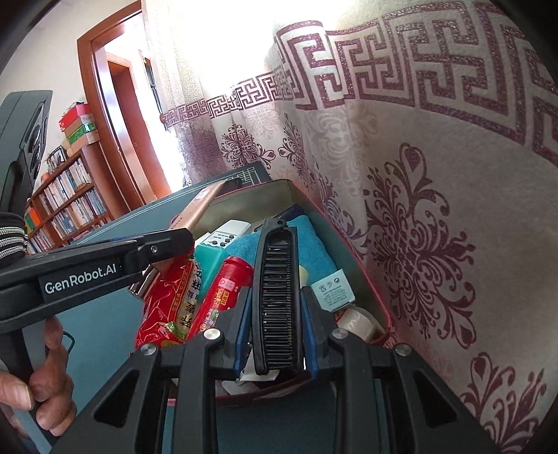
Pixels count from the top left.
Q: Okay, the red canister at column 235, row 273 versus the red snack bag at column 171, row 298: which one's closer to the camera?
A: The red snack bag, I think.
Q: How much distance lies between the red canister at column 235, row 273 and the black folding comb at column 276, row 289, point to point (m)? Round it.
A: Roughly 0.05 m.
